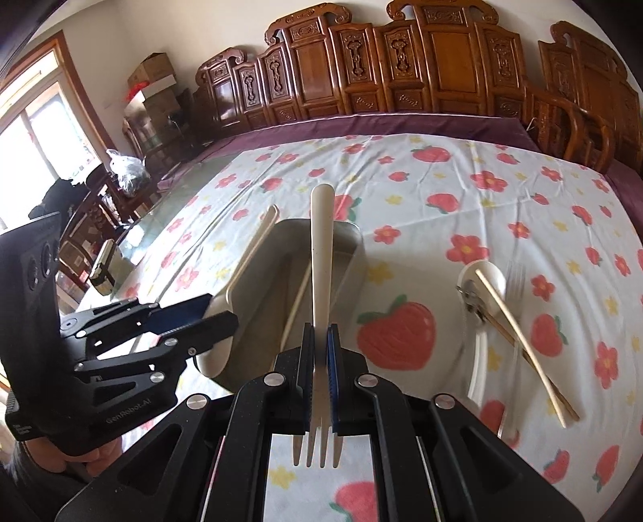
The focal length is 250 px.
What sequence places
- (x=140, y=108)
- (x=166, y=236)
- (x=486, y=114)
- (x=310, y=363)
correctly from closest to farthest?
(x=310, y=363) → (x=166, y=236) → (x=486, y=114) → (x=140, y=108)

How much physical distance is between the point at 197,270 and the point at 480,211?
1.492 ft

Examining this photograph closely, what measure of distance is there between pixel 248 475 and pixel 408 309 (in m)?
0.229

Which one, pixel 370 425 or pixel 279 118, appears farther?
pixel 279 118

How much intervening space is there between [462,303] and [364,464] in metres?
0.182

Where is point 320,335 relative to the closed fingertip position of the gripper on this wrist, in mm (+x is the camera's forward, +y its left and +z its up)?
(-12, 1, 5)

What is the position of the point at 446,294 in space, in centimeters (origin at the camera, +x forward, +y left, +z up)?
(23.9, -13.4, -2.5)

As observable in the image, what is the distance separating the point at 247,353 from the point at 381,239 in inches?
8.50

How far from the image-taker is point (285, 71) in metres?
1.035

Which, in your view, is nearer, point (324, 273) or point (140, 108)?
point (324, 273)

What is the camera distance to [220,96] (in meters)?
1.299

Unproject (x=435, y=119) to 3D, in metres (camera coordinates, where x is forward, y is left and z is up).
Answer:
(0.783, -0.466, 0.609)

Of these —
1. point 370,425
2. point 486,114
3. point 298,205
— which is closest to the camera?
point 370,425

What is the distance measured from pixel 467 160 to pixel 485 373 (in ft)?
1.302

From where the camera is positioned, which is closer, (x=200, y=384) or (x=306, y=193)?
(x=200, y=384)

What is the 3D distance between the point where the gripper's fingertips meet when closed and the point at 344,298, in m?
0.104

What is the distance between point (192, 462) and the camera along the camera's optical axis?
0.143 feet

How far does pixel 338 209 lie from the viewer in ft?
1.239

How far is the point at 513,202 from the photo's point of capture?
0.286 meters

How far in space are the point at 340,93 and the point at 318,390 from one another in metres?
1.310

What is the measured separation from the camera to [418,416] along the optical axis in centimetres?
6.6

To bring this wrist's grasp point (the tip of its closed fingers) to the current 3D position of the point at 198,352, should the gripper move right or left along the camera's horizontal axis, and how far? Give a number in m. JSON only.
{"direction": "left", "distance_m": 0.072}

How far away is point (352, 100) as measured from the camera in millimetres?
1016

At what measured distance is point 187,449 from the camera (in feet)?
0.147

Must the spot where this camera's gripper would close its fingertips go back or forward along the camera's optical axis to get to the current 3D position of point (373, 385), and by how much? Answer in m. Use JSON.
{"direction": "back", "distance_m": 0.053}

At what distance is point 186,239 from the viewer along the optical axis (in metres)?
0.470

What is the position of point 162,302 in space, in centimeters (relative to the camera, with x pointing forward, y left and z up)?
(36.3, 27.2, -5.5)
